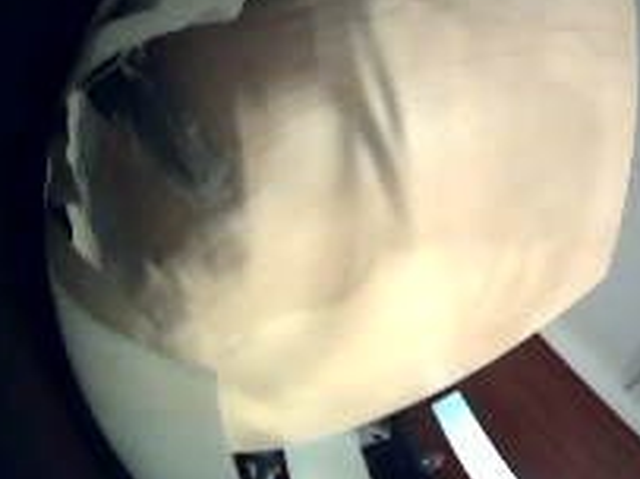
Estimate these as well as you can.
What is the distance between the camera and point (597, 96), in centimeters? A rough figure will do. 4 centimetres or so.
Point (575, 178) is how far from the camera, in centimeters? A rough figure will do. Around 7 centimetres.
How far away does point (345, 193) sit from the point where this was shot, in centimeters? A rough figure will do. Approximately 8 centimetres.
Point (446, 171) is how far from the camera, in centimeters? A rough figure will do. Estimated at 7 centimetres.
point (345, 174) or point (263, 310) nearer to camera Point (345, 174) is the nearer one.
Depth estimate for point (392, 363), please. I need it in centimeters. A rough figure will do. It's 13 centimetres away.
